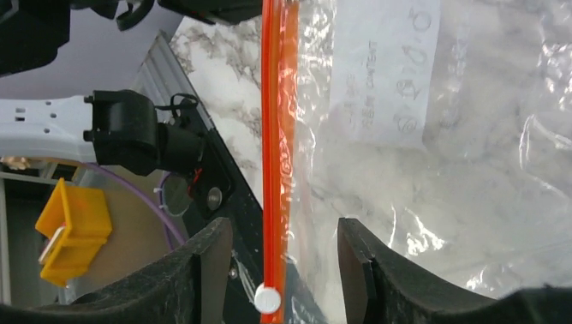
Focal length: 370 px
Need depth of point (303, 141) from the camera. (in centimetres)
41
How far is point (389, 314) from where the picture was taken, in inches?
3
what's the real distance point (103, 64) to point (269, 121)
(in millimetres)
598
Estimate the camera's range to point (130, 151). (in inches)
17
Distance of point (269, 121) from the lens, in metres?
0.21
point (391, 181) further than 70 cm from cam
No
